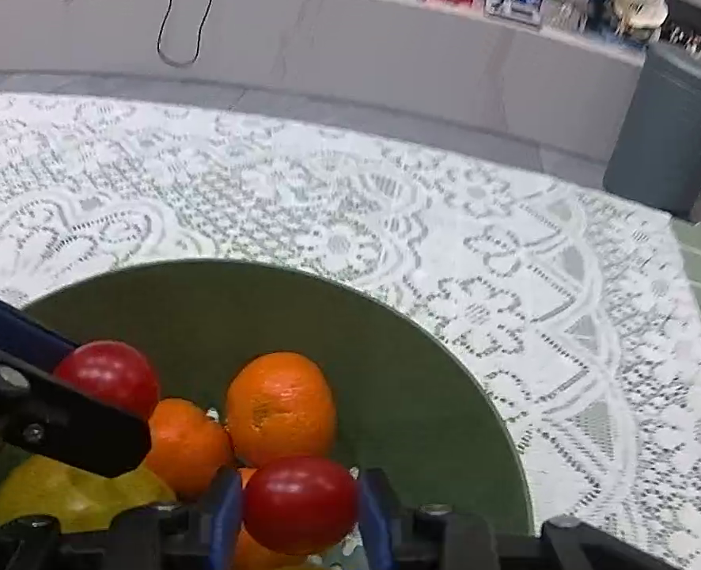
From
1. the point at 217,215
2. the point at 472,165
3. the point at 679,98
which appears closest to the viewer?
the point at 217,215

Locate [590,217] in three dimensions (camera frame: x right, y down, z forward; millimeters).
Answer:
(192, -57, 446)

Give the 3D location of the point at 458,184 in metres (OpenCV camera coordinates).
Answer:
(0.084, -0.078, 0.453)

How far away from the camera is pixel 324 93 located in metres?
1.519

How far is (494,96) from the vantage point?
1.445 m

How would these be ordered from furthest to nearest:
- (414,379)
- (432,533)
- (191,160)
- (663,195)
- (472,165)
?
(663,195) → (472,165) → (191,160) → (414,379) → (432,533)

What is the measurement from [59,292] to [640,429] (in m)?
0.289

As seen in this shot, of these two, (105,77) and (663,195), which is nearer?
(663,195)

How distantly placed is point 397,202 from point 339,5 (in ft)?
3.738

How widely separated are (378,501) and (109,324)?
0.465ft

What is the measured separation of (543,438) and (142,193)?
0.304m

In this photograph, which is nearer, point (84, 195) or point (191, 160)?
point (84, 195)

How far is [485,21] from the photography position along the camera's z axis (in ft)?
4.364

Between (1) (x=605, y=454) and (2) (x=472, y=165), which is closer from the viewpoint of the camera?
(1) (x=605, y=454)

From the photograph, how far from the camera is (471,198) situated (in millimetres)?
439

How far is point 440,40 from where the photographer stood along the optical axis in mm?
1382

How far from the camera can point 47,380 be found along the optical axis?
0.113m

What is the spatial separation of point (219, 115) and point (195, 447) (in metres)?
0.363

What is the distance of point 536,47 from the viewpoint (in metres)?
1.343

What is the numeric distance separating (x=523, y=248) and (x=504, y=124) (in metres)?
1.192

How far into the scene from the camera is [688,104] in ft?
3.637

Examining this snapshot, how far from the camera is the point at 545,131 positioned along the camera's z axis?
1.472 metres

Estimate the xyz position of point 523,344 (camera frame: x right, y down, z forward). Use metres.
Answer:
(0.098, 0.032, 0.326)
